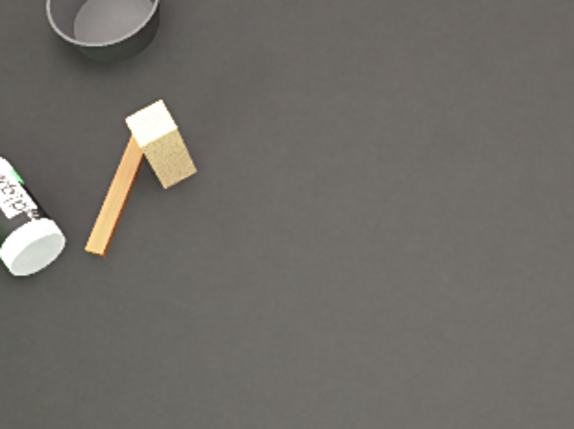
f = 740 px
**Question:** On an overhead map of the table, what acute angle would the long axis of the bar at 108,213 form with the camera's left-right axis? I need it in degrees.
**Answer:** 73

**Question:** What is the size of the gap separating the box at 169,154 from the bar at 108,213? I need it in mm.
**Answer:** 7

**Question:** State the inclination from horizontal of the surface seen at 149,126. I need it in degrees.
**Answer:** 0

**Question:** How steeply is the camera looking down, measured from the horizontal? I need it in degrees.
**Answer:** 69

